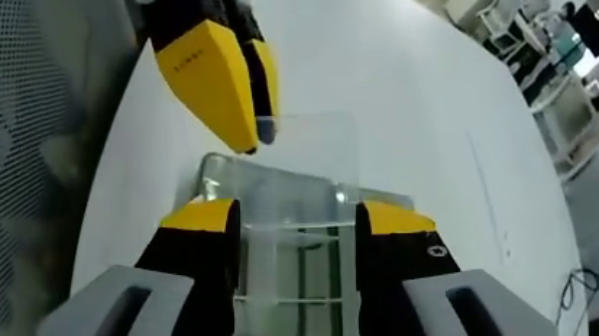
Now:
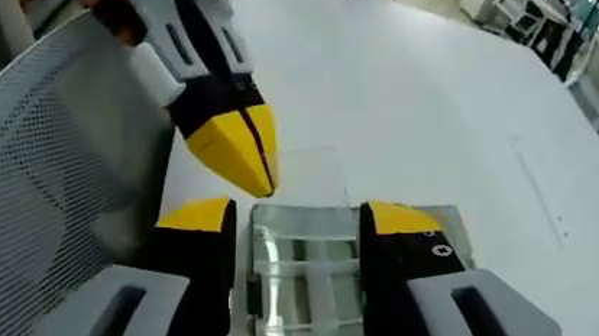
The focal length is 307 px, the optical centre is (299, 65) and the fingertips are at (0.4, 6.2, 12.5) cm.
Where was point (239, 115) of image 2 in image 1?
[236, 41]
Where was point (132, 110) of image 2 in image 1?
[98, 31]
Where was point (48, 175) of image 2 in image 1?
out of view
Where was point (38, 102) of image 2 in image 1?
out of view
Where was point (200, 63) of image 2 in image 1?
out of view
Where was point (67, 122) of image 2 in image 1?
[28, 25]
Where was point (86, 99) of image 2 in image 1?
[53, 6]
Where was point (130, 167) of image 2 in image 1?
[87, 90]
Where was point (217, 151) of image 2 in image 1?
[201, 72]
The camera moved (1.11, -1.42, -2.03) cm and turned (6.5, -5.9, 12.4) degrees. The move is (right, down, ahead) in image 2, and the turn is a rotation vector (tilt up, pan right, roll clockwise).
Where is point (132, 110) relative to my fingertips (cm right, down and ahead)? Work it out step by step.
Match in image 1: (98, 31)
Lens distortion: too large to triangulate
Depth ≈ 26.4 cm
Right of the camera ≈ -16.2 cm
Down from the camera ≈ 4.4 cm
From the fingertips = (right, down, depth) − fingertips = (-16.2, 4.4, 26.4) − (0.4, 6.2, 12.5) = (-16.6, -1.8, 13.9) cm
Would closing now pinch that exact spot? no
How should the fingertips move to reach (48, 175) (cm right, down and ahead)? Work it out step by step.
Match in image 1: out of view, so can't triangulate
Depth ≈ 16.0 cm
Right of the camera ≈ -18.7 cm
Down from the camera ≈ 8.2 cm
From the fingertips = (right, down, depth) − fingertips = (-18.7, 8.2, 16.0) − (0.4, 6.2, 12.5) = (-19.1, 2.0, 3.5) cm
Would closing now pinch that exact spot? no
